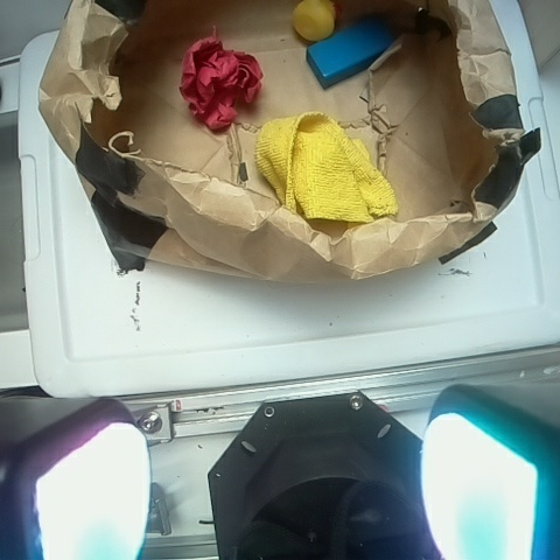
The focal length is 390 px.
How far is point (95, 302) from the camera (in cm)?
28.9
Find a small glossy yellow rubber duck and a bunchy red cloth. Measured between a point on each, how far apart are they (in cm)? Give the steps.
Small glossy yellow rubber duck: at (314, 18), depth ≈ 26.5 cm
Bunchy red cloth: at (219, 79), depth ≈ 24.7 cm
Difference across the image ≈ 8.6 cm
Depth difference = 26.5 − 24.7 = 1.8 cm
Distance = √(difference across the image² + depth difference²) = √(8.6² + 1.8²) = 8.8 cm
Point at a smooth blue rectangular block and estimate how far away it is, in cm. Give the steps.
Pixel: (352, 50)
Opposite edges: (313, 71), (390, 29)
Size in pixels = √((390 − 313)² + (71 − 29)²) = 88 px
Real size ≈ 6.6 cm
Depth = focal length × real size ÷ size in pixels = 390 × 6.6 ÷ 88 = 29.2 cm
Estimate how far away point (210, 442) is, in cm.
28.4
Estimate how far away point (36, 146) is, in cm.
29.6
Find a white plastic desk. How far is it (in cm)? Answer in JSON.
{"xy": [303, 314], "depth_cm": 28.3}
